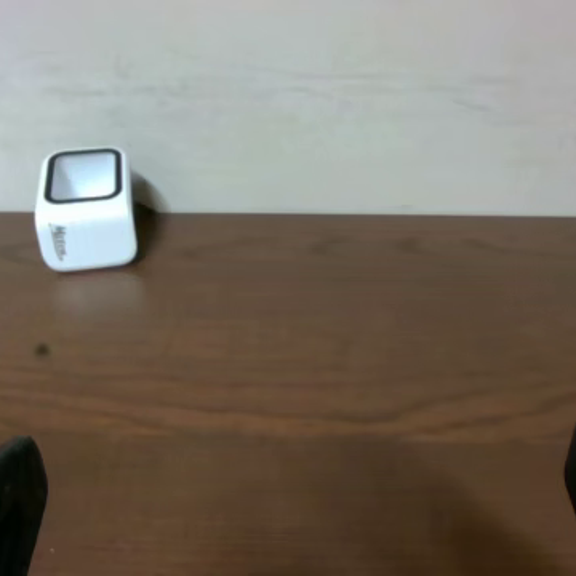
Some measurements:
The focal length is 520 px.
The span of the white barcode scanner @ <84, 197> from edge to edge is 8cm.
